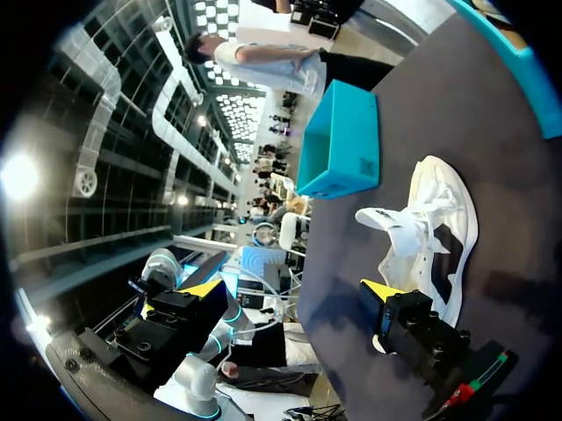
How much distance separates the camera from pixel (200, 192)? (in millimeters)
The depth is 7310 millimeters.
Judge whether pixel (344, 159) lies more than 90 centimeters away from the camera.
no
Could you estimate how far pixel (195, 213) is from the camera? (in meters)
It's about 7.240 meters away.
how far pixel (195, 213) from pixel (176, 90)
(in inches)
200.8 inches or so.
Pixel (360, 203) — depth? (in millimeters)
Somewhere near 506 millimeters.
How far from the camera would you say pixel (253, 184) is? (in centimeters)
Roughly 750.9 centimeters from the viewpoint.
